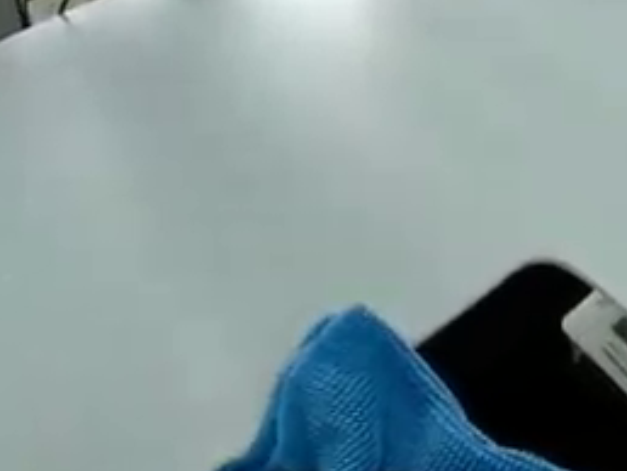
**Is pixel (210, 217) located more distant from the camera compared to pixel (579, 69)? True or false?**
false

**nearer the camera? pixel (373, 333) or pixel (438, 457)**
Pixel (438, 457) is nearer the lens.

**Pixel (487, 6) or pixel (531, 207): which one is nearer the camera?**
It's pixel (531, 207).

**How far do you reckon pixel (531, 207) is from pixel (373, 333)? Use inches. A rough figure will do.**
Best guess: 5 inches.

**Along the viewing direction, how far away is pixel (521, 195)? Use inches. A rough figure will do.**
Its depth is about 8 inches.

